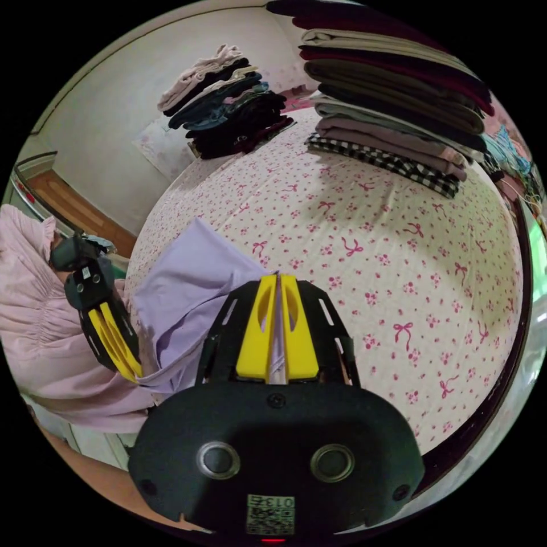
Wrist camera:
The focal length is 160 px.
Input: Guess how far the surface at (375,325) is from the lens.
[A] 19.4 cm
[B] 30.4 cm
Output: [A] 19.4 cm
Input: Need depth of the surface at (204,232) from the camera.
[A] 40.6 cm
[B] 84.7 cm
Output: [A] 40.6 cm
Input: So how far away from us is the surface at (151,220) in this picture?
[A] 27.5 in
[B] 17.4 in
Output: [A] 27.5 in
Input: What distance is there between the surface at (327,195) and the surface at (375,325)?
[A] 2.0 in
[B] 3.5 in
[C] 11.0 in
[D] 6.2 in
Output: [C] 11.0 in
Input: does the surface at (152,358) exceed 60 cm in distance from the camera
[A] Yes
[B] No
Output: [B] No
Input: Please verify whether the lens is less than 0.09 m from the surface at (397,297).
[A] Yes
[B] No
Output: [B] No
